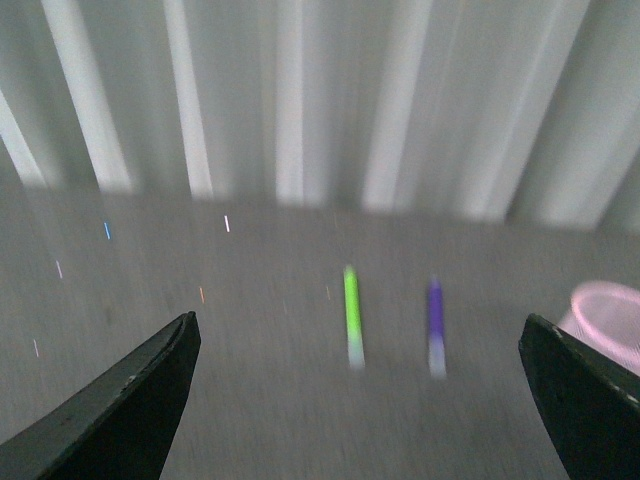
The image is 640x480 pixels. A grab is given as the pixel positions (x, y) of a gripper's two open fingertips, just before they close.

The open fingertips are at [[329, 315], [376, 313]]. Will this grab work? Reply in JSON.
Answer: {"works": true}

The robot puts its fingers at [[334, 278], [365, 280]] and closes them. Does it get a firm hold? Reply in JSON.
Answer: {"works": false, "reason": "off_balance"}

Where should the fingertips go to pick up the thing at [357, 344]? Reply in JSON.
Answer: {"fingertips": [[336, 310], [368, 312]]}

